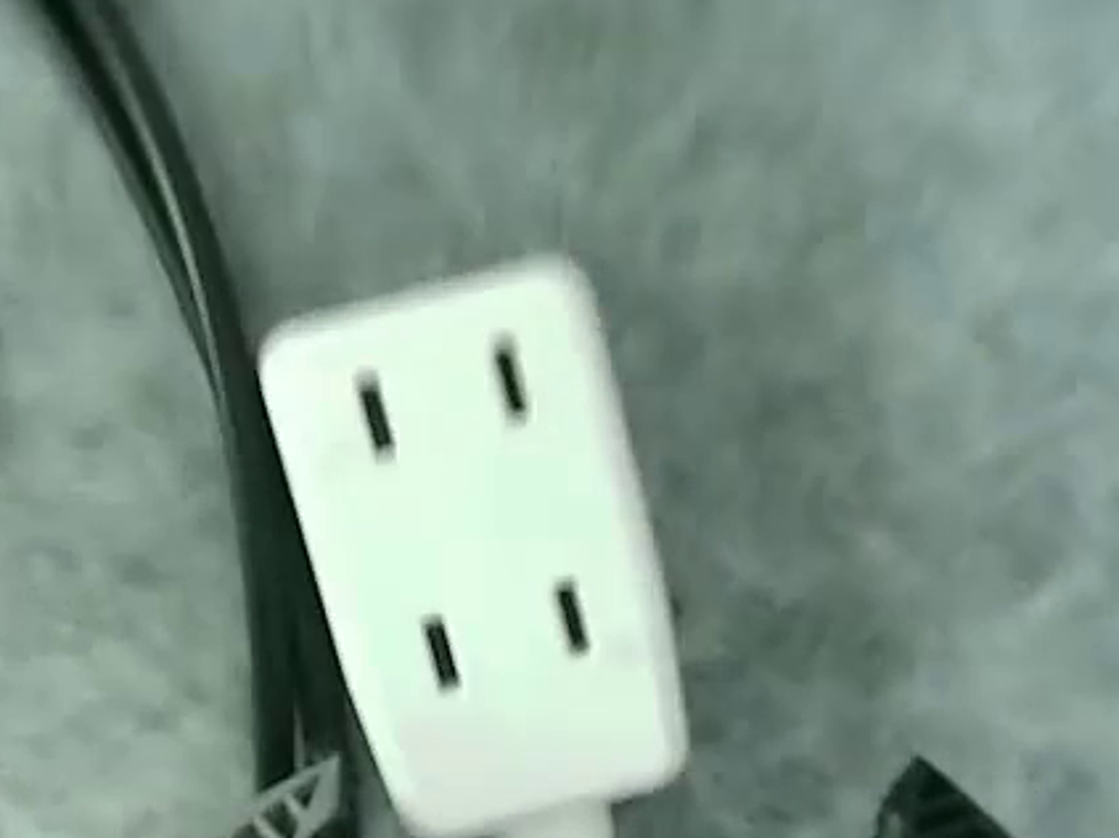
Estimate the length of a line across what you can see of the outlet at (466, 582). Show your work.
Actual span: about 2.8 cm
Edge pixels: (329, 617), (652, 537)
Span in the image = sqrt((652 - 329)^2 + (617 - 537)^2) = 333 px
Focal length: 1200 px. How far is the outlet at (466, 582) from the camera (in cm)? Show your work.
Depth = focal length * actual span / span in the image = 1200 * 2.8 / 333 = 10.1 cm
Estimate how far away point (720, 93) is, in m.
0.115
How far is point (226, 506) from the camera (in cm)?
12.2
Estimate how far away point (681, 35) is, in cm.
11.4
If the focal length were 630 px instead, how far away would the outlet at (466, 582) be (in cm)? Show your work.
Depth = focal length * actual span / span in the image = 630 * 2.8 / 333 = 5.3 cm
